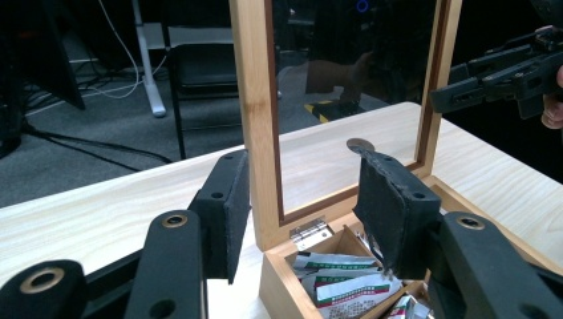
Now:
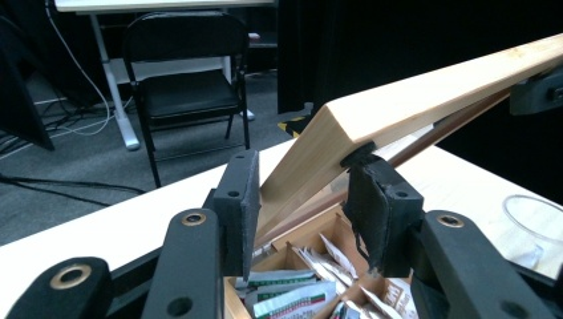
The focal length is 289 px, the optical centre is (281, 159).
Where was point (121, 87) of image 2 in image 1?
[152, 52]
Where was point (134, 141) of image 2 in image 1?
[161, 108]
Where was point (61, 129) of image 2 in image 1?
[91, 90]
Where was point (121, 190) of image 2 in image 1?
[146, 156]
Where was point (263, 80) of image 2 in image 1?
[294, 59]
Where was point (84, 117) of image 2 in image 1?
[113, 80]
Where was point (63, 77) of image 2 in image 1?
[96, 38]
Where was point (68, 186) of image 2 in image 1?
[96, 146]
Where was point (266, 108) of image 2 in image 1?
[294, 87]
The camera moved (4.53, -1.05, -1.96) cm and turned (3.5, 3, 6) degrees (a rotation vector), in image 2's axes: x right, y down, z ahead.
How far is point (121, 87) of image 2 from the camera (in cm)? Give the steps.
In image 1: (152, 52)
Lens distortion: small
Without the rotation = (152, 52) rotated by (-3.5, -3, -6) degrees = (126, 84)
Parallax in x = 126 - 121 = 5 px, too small to triangulate
Depth: about 186.2 cm
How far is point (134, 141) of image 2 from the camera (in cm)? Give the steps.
In image 1: (161, 108)
Lens distortion: small
Without the rotation = (161, 108) rotated by (-3.5, -3, -6) degrees = (140, 139)
Parallax in x = 140 - 134 = 6 px, too small to triangulate
Depth: about 160.0 cm
